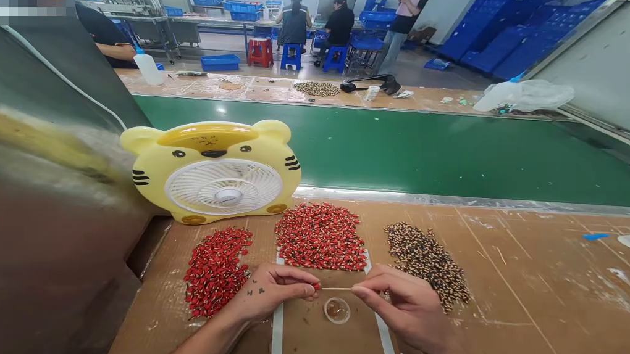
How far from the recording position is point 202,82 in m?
0.912

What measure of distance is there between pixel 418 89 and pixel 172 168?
1406 millimetres

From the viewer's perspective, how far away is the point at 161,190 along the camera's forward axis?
25.4cm

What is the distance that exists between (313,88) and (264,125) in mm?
930

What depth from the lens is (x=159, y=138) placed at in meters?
0.195

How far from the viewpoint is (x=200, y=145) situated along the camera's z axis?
21.0 centimetres

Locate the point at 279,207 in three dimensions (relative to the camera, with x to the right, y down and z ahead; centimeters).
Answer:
(-7.6, 8.6, 40.1)

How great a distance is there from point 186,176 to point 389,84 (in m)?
1.108

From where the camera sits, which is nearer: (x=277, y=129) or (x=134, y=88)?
(x=277, y=129)

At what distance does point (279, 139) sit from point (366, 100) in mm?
874

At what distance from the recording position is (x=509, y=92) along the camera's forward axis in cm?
104.4

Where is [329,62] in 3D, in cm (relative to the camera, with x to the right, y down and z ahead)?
(22.4, -253.6, 329.5)

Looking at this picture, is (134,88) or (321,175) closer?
(134,88)

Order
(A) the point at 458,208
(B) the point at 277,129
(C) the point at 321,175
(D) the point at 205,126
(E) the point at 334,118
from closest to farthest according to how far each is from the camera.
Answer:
(D) the point at 205,126, (B) the point at 277,129, (A) the point at 458,208, (E) the point at 334,118, (C) the point at 321,175

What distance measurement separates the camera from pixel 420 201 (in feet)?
1.826

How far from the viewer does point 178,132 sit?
19.9 centimetres

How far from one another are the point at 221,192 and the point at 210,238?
6.52 inches

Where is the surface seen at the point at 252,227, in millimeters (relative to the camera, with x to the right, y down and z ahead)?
(-138, 145, 407)

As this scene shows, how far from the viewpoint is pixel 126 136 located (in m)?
0.189

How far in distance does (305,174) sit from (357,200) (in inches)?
64.31

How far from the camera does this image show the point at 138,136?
191mm

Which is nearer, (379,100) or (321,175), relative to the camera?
(379,100)

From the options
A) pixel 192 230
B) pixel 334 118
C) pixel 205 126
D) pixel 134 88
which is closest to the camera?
pixel 205 126
